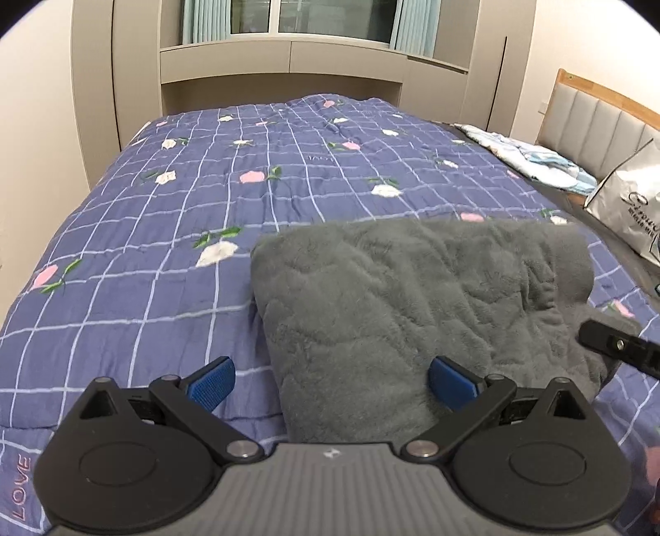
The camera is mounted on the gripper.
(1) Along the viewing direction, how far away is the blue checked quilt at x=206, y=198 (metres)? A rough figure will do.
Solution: 0.40m
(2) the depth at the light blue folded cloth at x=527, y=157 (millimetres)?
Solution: 961mm
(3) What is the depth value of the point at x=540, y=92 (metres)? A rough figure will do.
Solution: 1.48m
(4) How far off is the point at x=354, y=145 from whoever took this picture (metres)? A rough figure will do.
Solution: 0.66m
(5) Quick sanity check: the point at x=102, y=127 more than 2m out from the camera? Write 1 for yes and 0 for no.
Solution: 0
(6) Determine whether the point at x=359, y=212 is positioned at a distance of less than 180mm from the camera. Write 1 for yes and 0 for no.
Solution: 0
